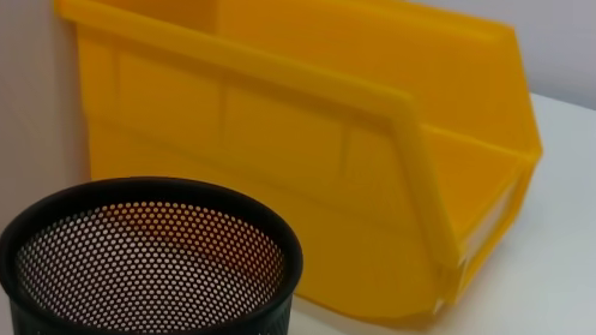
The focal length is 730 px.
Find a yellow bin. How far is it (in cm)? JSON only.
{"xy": [371, 114], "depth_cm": 28.7}
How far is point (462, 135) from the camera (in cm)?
40.5
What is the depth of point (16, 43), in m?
0.34
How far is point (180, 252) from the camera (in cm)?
24.8
